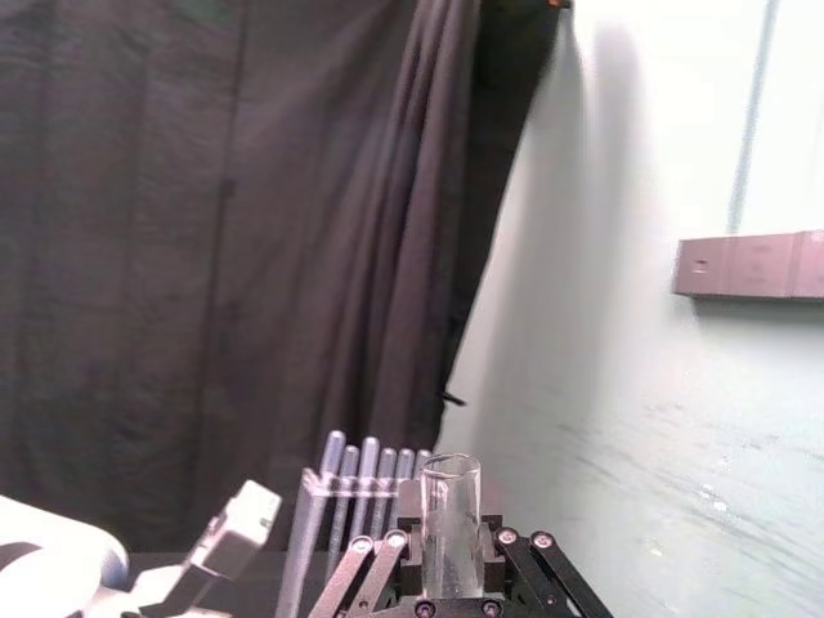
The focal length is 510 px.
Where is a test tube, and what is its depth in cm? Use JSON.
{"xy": [451, 477], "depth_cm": 14.5}
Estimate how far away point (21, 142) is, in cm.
106.7
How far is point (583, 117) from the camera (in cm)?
114.7
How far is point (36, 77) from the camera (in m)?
1.065
